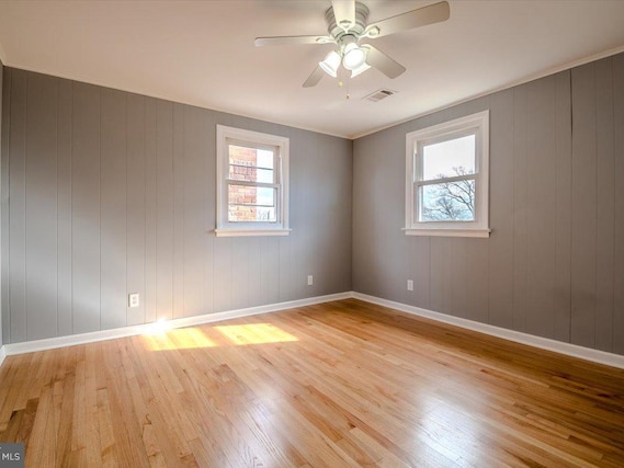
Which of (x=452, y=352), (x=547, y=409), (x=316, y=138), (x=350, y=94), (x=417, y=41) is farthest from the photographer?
(x=316, y=138)

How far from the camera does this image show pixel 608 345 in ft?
8.26

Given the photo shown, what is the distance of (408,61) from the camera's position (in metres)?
2.60

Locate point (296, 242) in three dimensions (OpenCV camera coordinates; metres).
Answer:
(-0.22, 0.12, 4.24)

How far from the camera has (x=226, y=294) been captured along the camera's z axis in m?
3.63

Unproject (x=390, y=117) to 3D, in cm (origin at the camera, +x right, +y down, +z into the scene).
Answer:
(99, -147, 392)

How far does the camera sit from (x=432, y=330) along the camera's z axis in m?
3.29

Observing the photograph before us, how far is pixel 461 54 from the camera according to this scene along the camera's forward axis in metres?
2.48

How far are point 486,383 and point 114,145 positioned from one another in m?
3.73

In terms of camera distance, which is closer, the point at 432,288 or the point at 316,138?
the point at 432,288

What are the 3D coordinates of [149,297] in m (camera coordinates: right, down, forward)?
(-1.69, 0.66, 3.12)

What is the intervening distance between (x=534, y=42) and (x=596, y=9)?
0.36m

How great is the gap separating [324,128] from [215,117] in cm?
154

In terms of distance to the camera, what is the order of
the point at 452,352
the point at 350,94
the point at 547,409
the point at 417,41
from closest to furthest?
the point at 547,409 → the point at 417,41 → the point at 452,352 → the point at 350,94

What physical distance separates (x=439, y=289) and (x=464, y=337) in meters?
0.66

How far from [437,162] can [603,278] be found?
1883mm

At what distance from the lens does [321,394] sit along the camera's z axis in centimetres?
199

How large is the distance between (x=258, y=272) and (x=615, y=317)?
3.35m

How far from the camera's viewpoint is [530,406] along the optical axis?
1.91m

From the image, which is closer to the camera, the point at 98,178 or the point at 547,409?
the point at 547,409

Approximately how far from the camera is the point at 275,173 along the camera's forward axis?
160 inches

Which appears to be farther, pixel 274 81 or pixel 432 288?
pixel 432 288

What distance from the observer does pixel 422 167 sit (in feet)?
12.7
